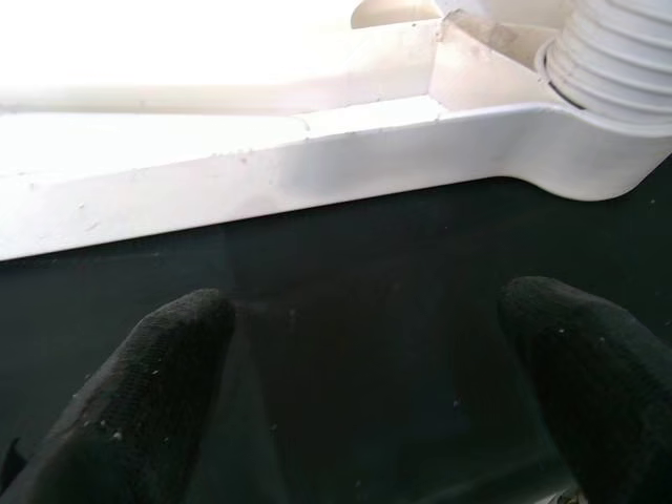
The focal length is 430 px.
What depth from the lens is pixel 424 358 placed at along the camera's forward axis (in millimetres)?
147

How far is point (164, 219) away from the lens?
0.540 feet

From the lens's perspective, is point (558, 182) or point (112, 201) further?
point (558, 182)

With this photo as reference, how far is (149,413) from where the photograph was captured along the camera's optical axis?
0.205 feet

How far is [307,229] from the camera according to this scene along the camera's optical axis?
0.576 feet

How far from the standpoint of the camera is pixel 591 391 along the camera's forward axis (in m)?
0.069

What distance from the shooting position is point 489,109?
157 mm

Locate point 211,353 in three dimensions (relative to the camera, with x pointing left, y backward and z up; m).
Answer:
(0.025, -0.085, -0.020)

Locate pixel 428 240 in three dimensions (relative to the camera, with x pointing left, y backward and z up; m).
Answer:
(-0.037, -0.179, 0.005)

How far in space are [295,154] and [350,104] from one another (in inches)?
4.13

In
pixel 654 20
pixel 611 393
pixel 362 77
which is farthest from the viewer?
pixel 362 77

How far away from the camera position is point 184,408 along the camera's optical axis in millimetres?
71

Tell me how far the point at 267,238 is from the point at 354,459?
88mm

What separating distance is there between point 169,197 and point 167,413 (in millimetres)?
105

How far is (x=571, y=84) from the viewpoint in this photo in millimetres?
154

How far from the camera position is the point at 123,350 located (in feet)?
0.239

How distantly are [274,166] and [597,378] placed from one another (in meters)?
0.119

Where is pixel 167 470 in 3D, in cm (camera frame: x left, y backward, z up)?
(2.7, -6.7, -3.5)

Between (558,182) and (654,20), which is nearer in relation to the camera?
(654,20)

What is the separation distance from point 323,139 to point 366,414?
0.092 metres

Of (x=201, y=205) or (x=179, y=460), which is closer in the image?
(x=179, y=460)

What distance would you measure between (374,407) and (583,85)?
133 mm

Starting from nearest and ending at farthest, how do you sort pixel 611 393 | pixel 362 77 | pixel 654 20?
pixel 611 393 < pixel 654 20 < pixel 362 77
